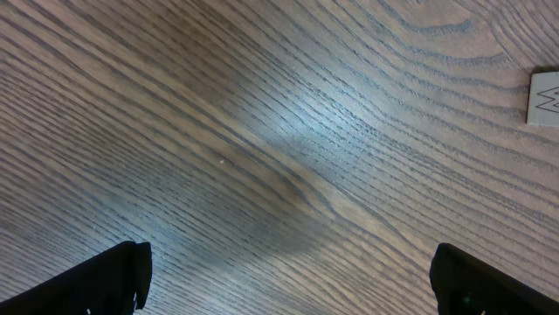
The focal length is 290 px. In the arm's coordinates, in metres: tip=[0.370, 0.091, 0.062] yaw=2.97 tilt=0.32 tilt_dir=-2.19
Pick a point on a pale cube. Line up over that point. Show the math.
Pale cube: at (543, 98)
Where the gripper would land: (261, 197)
Offset right in the picture ≈ 0.164 m
Offset up in the picture ≈ 0.057 m
Picture right, in the arm's axes = (cos(yaw), sin(yaw)) = (cos(2.97), sin(2.97)) = (-0.985, 0.171)
Picture up, in the arm's axes = (-sin(yaw), cos(yaw)) = (-0.171, -0.985)
Move = offset right · picture right + offset up · picture up = 0.164 · (-0.985, 0.171) + 0.057 · (-0.171, -0.985) = (-0.171, -0.028) m
Target = tip + move = (0.370, 0.091) + (-0.171, -0.028) = (0.199, 0.063) m
Length of the move = √((-0.171)² + (-0.028)²) = 0.173 m
Lined up already (within 0.02 m)? 0.173 ≥ 0.02, so no
